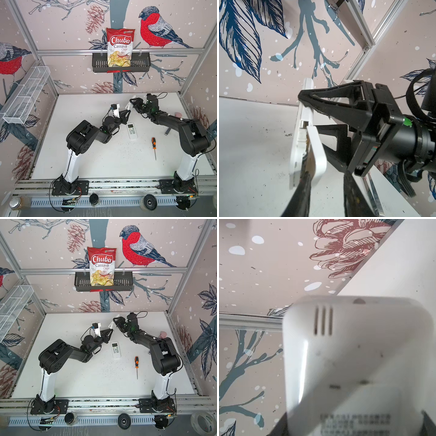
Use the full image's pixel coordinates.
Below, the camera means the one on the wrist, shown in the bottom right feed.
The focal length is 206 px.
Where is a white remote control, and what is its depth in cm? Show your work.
Pixel: (358, 364)
Endpoints: (285, 392), (421, 392)
Apparent size = 421 − 285 = 136 px
True size ≈ 5.0 cm
Depth = focal length × true size / apparent size = 206 × 5.0 / 136 = 7.6 cm
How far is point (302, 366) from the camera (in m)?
0.070
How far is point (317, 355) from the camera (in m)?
0.069
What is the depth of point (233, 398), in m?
0.646
